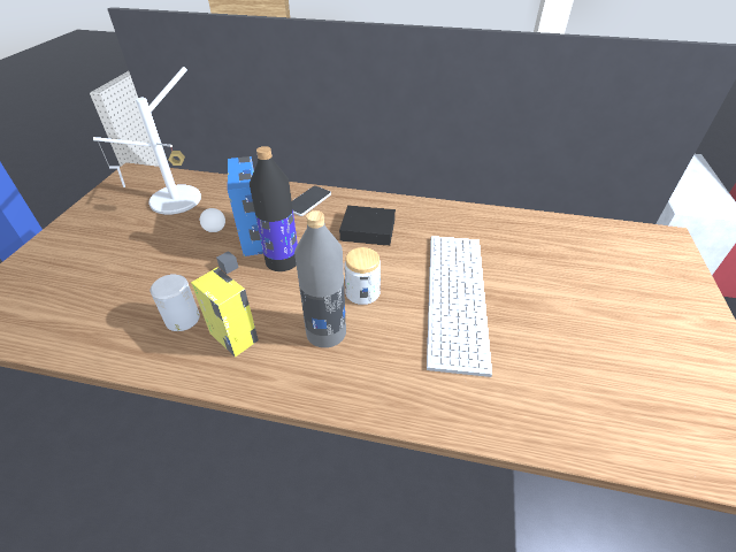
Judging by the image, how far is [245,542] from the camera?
1378 mm

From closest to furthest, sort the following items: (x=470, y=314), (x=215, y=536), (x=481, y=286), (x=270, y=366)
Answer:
(x=270, y=366) → (x=470, y=314) → (x=481, y=286) → (x=215, y=536)

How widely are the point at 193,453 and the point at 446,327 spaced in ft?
3.74

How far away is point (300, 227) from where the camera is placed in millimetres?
1255

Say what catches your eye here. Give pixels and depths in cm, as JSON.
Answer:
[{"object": "jar", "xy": [362, 275], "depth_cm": 96.7}, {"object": "ball", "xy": [212, 220], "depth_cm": 118.9}, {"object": "box", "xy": [367, 225], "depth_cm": 119.5}, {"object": "phone", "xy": [309, 200], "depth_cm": 133.9}]

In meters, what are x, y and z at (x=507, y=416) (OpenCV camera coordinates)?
(0.261, 0.263, 0.826)

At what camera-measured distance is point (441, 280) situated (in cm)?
107.7

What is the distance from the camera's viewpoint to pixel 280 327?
38.72 inches

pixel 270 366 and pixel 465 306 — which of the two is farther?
pixel 465 306

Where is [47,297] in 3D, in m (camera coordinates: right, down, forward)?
(-0.761, 0.051, 1.049)

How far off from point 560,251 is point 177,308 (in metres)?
0.96

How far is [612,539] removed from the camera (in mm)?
1386

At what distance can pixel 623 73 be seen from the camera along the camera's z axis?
119.5 cm

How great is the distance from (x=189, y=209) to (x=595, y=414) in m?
1.17

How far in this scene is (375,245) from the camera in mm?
1195

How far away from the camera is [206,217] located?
118.7 centimetres

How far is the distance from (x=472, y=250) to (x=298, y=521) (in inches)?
40.42

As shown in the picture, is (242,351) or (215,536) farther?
(215,536)
